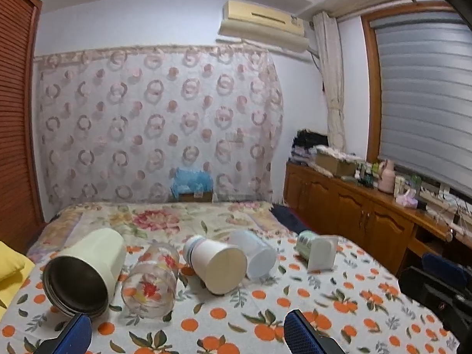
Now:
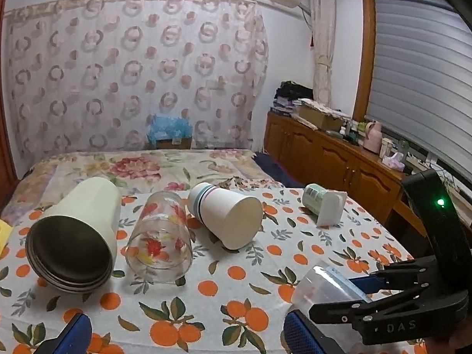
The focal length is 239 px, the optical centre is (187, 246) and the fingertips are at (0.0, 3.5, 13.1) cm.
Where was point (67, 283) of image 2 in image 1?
[73, 311]
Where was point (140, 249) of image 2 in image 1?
[138, 290]
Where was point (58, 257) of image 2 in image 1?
[68, 290]
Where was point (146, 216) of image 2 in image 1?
[140, 262]
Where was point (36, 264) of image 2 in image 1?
[50, 293]
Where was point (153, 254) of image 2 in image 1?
[148, 295]
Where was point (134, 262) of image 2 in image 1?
[130, 300]
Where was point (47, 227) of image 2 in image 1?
[60, 265]
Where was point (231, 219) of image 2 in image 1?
[212, 267]
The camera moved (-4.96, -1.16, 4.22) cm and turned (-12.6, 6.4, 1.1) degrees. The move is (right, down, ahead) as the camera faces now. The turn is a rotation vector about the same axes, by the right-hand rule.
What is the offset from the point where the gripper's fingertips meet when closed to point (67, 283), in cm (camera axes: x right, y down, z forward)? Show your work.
In image 1: (73, 311)
Lens distortion: too large to triangulate
Estimated depth ≈ 22.6 cm
Right of the camera ≈ -12.6 cm
Down from the camera ≈ 3.8 cm
Offset = (right, down, depth) - fingertips = (-12.6, 3.8, 22.6) - (0.0, 3.5, 13.1) = (-12.6, 0.3, 9.5) cm
Between the fingers? no
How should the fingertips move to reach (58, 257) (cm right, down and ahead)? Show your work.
In image 1: (68, 290)
Lens distortion: noticeable, but triangulation still works here
Corrected for the turn = (68, 290) rotated by (12.6, -6.4, -1.1) degrees = (35, 241)
Shift in x = 35 - 58 = -23 px
Pixels from centre = 35 - 187 = -152 px
Depth = (focal length × move right - pixels from centre × move ahead) / shift = (239 × (-4.96) - (-152) × 4.22) / (-23) = (-1185.44 - (-641.44)) / (-23) = -544 / (-23) = 23.7 cm
Right of the camera ≈ -14.4 cm
Down from the camera ≈ 1.3 cm
Offset = (right, down, depth) - fingertips = (-14.4, 1.3, 23.7) - (0.0, 3.5, 13.1) = (-14.4, -2.2, 10.6) cm
Between the fingers? no
